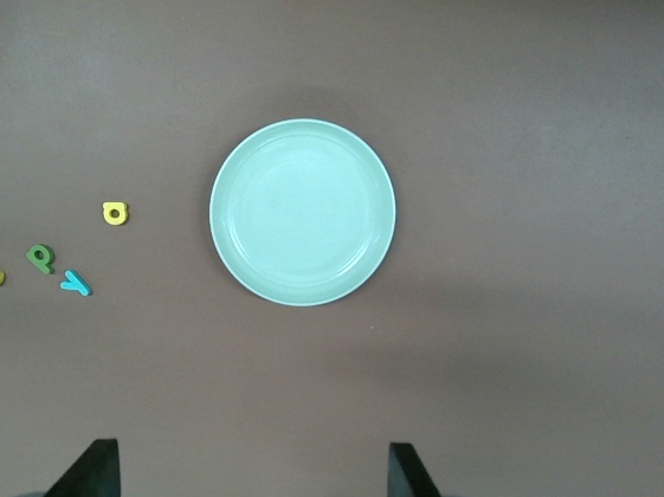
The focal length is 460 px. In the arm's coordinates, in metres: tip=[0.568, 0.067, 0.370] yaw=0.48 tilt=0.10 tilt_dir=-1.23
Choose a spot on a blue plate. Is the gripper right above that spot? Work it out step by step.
Blue plate: pixel (302, 207)
Spot straight below the gripper: (279, 268)
Error right in the picture ≈ 0.026 m
Error up in the picture ≈ 0.069 m
Picture right, in the arm's axes = (cos(yaw), sin(yaw)) = (cos(0.48), sin(0.48)) = (0.887, 0.462)
Picture up, in the arm's axes = (-sin(yaw), cos(yaw)) = (-0.462, 0.887)
Move = error right × picture right + error up × picture up = 0.026 × (0.887, 0.462) + 0.069 × (-0.462, 0.887) = (-0.009, 0.073) m
Goal = tip + move = (0.568, 0.067) + (-0.009, 0.073) = (0.559, 0.140) m
Length of the move = √((-0.009)² + 0.073²) = 0.074 m
Lined up (within 0.02 m)? 0.074 ≥ 0.02, so no
